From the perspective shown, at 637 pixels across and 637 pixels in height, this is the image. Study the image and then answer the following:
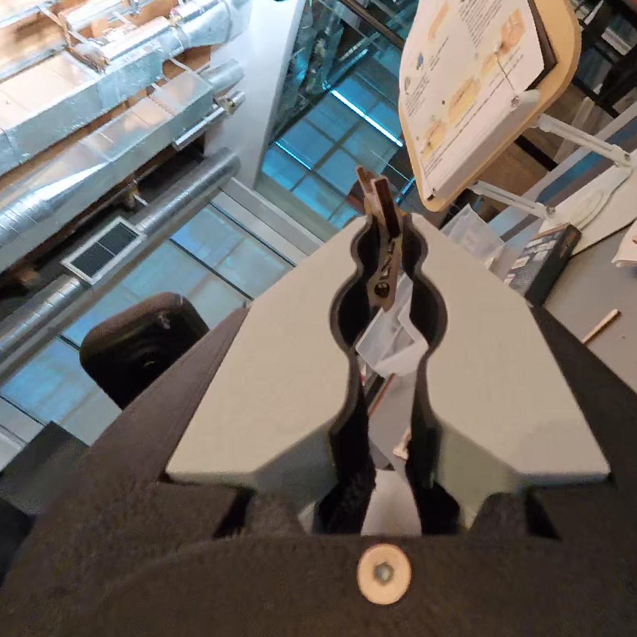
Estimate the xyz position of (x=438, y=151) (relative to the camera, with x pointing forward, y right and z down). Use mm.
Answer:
(604, 176, -244)

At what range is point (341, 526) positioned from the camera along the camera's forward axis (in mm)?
136

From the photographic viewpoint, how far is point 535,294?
49.3cm

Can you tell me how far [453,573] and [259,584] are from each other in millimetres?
21

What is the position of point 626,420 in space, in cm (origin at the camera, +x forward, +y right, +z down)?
(6.7, 4.9, 1.6)

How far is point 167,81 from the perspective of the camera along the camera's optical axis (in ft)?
13.19

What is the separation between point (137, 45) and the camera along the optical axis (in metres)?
2.95

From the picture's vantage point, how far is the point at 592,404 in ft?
0.23

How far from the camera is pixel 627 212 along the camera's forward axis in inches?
17.01

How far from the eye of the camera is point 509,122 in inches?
17.26

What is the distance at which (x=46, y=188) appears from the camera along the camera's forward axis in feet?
11.07

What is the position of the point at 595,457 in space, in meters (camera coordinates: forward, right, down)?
(0.063, 0.041, 0.020)

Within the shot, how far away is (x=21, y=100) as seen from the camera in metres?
2.80
